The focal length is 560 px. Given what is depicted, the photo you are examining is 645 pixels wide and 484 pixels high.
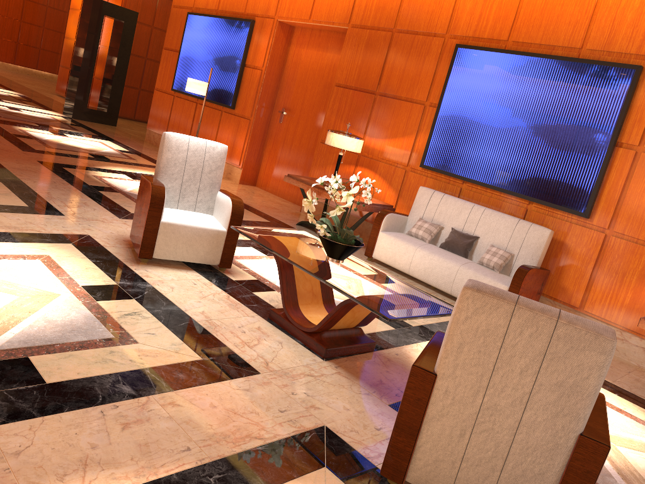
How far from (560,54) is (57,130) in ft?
26.3

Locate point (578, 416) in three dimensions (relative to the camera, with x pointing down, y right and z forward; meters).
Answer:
(0.69, 0.90, 1.96)

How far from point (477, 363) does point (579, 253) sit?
12.5ft

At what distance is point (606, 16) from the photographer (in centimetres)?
532

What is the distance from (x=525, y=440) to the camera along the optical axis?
6.76ft

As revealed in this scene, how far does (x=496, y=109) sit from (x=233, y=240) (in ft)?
10.8

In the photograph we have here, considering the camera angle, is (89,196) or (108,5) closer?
(89,196)

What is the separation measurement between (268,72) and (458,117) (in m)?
3.66

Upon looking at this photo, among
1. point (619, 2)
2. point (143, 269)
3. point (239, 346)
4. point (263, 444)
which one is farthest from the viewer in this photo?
point (619, 2)

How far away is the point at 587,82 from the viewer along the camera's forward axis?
17.6 ft

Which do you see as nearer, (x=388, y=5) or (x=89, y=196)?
(x=89, y=196)

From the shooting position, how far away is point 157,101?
10.9m

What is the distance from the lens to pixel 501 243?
559cm

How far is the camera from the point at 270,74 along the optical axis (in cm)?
886

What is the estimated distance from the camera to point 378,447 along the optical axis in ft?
8.55

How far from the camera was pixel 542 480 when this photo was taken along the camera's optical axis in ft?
6.77

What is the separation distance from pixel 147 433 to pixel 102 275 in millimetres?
1770

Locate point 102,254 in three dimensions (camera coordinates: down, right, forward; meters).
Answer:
(0.26, -1.64, 4.16)

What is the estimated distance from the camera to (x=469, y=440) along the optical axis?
2157 mm

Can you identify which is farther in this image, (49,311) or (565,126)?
(565,126)

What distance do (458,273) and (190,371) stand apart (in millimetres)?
3278

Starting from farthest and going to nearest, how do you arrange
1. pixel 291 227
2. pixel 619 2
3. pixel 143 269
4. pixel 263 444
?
1. pixel 291 227
2. pixel 619 2
3. pixel 143 269
4. pixel 263 444

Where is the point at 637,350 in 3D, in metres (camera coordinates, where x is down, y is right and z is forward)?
(1.18, 2.84, 5.04)
